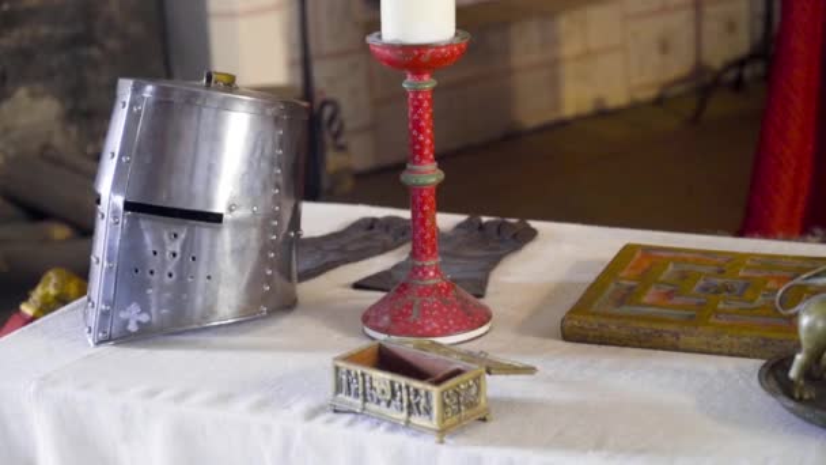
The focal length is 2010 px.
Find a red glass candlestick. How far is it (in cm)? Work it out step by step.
Location: (421, 178)
Endpoints: (419, 45), (432, 339)
Size in pixels = sqrt((432 - 419)^2 + (339 - 45)^2) = 294 px
Actual size: about 33.9 cm
Distance from the camera = focal length * actual size / size in pixels = 2010 * 33.9 / 294 = 231.8 cm
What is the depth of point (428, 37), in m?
2.263
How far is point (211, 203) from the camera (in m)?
2.341
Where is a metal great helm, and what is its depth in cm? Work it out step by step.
Location: (193, 208)
Endpoints: (152, 333), (234, 78)
Size in pixels = sqrt((234 - 152)^2 + (333 - 78)^2) = 268 px
Actual size: about 31.3 cm
Distance from the camera = focal length * actual size / size in pixels = 2010 * 31.3 / 268 = 234.8 cm
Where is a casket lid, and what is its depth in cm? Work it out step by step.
Location: (465, 356)
Endpoints: (382, 341), (535, 371)
Size in pixels = sqrt((535 - 382)^2 + (371 - 341)^2) = 156 px
Actual size: about 16.7 cm
Distance from the camera = focal length * actual size / size in pixels = 2010 * 16.7 / 156 = 215.2 cm
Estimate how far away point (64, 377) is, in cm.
228.3
